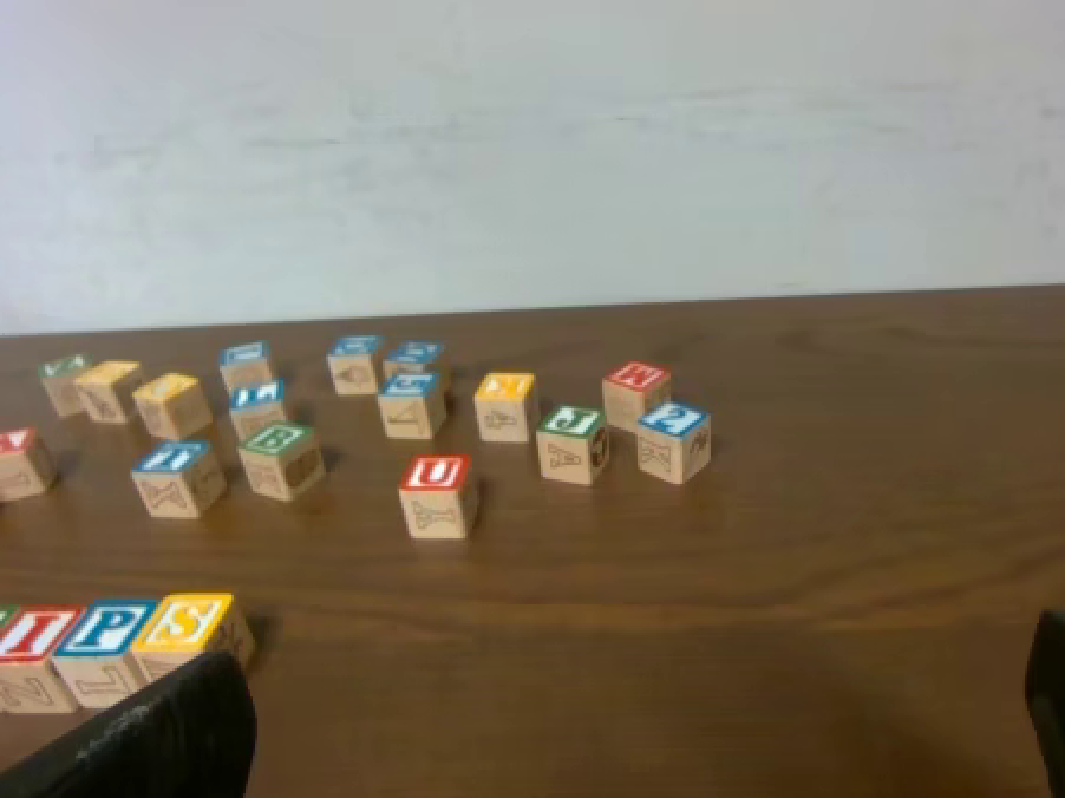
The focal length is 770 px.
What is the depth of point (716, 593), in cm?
34.1
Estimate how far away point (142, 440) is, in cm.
48.5
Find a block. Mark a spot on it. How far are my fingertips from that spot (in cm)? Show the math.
Where the fingertips would meet: at (614, 702), depth ~ 9.5 cm
Block: at (438, 492), depth ~ 37.0 cm
Forward = object depth - fingertip depth = 37.0 - 9.5 = 27.5 cm
Right of the fingertips ~ -8.6 cm
Down from the fingertips ~ 0.0 cm
Distance = sqrt(forward**2 + right**2 + down**2) = sqrt(27.5**2 + (-8.6)**2 + 0.0**2) = 28.8 cm
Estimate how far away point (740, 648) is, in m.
0.313
